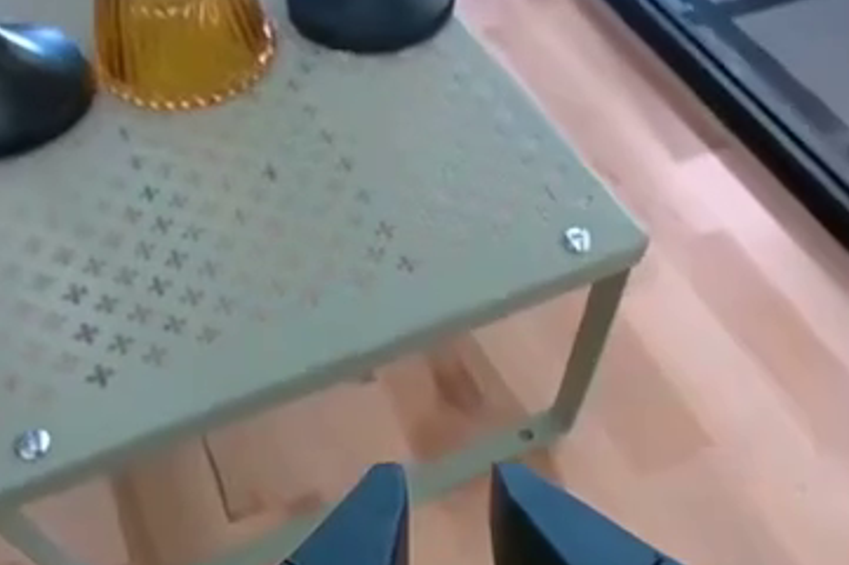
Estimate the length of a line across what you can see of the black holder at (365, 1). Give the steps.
True size ≈ 6.6 cm
Opposite edges: (288, 4), (455, 4)
Size in the image = 455 - 288 = 167 px
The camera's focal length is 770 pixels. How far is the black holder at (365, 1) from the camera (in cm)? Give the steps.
Distance from the camera = focal length * true size / size in the image = 770 * 6.6 / 167 = 30.4 cm
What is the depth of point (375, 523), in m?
0.084
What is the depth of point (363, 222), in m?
0.247
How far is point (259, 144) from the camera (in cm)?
26.7
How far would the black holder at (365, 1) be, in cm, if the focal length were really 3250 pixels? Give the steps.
Distance from the camera = focal length * true size / size in the image = 3250 * 6.6 / 167 = 128.4 cm
